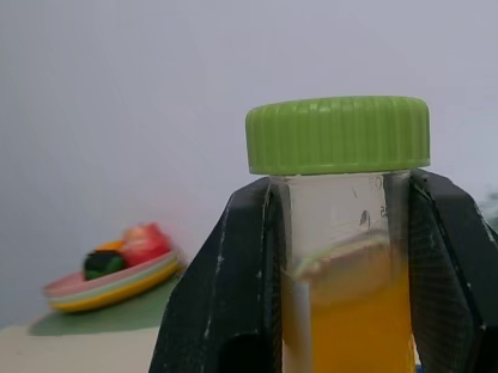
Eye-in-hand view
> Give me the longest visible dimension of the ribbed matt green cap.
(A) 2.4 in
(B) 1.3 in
(B) 1.3 in
